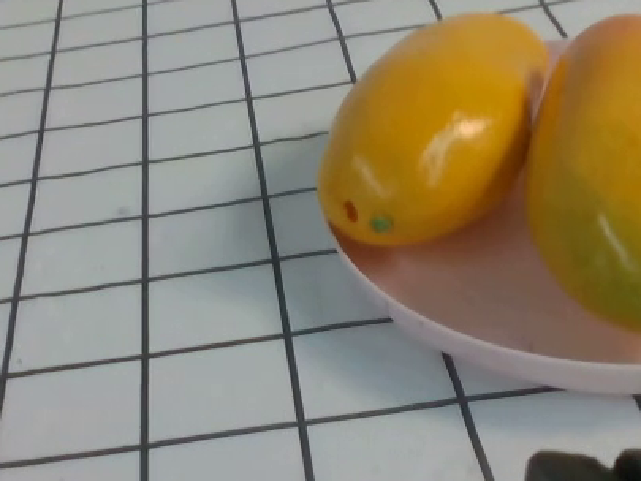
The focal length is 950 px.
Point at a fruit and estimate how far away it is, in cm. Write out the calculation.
Pixel: (428, 143)
Edge pixels: (340, 106), (524, 151)
Apparent span = √((524 − 340)² + (151 − 106)²) = 189 px
Actual span ≈ 6.2 cm
Depth = focal length × actual span ÷ apparent span = 950 × 6.2 ÷ 189 = 31.2 cm
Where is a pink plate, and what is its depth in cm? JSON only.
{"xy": [474, 293], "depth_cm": 31.6}
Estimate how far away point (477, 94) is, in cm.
30.5
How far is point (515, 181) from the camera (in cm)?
31.5
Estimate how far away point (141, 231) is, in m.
0.38
